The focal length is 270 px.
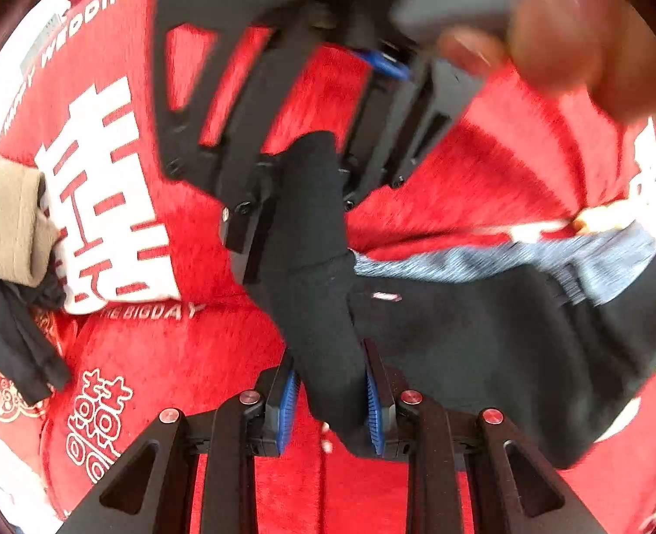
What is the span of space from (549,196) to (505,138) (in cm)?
9.9

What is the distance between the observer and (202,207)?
0.258 m

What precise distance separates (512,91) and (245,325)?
0.377 meters

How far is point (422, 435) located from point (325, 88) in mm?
224

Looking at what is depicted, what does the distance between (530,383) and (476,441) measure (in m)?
0.156

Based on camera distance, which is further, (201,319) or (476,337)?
(201,319)

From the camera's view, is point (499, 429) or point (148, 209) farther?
point (148, 209)

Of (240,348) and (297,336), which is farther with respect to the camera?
(240,348)

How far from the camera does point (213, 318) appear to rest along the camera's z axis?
327 mm

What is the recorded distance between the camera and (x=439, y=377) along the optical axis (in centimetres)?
18.2

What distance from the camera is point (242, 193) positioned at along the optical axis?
83 millimetres

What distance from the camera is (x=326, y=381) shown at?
93mm

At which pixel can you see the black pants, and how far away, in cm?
[481, 349], 19.2 cm

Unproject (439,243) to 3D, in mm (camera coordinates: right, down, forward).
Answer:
(117, -26, 268)

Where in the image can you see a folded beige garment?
(7, 219)

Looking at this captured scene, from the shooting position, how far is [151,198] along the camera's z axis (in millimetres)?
250

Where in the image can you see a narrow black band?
[316, 284]

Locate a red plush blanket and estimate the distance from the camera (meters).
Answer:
(481, 175), 0.216 meters

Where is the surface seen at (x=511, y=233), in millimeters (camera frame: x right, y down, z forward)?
(209, -40, 254)

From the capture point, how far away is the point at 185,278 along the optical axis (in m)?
0.318

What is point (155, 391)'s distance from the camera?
0.274 m
